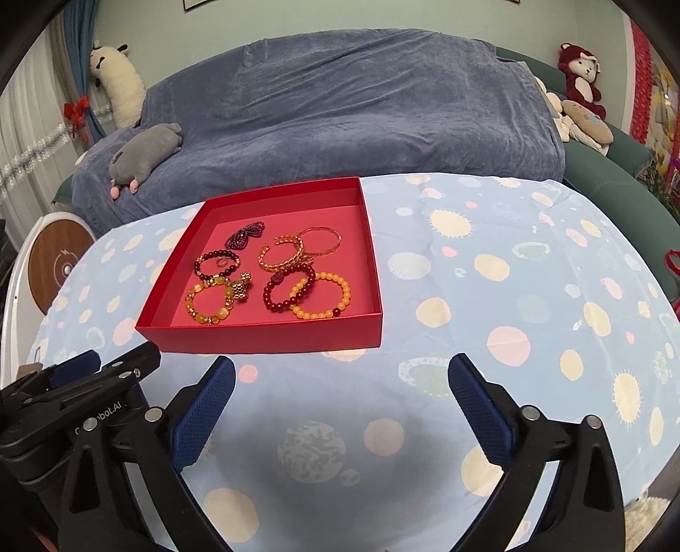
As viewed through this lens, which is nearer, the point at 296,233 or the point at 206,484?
the point at 206,484

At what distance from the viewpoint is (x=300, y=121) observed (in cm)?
95.1

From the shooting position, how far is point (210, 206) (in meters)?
0.37

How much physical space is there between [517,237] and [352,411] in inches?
12.40

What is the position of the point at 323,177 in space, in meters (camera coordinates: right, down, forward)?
(-0.058, -0.356, 0.816)

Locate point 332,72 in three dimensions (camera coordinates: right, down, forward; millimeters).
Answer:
(-38, -980, 919)

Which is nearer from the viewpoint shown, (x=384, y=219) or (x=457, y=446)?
(x=457, y=446)

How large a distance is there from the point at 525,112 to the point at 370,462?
1.39 meters

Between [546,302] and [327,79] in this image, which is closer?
[546,302]

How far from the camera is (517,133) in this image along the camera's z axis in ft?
2.54

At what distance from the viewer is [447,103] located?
0.90 m

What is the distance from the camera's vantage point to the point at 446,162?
79.1cm

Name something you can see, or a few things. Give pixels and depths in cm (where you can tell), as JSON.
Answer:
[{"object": "dark beaded bow", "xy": [245, 234], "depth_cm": 34.7}, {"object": "gold watch band", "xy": [241, 287]}, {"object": "yellow stone bracelet", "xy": [209, 304]}, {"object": "dark red bead bracelet", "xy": [289, 287]}, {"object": "orange bead bracelet", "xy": [321, 296]}, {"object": "shallow red box", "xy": [264, 339], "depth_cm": 20.9}]

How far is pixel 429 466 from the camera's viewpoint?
5.96 inches

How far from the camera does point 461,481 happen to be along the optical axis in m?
0.14

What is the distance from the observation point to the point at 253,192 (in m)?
0.36

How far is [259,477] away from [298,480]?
3.2 centimetres

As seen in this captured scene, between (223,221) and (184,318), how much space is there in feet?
0.62
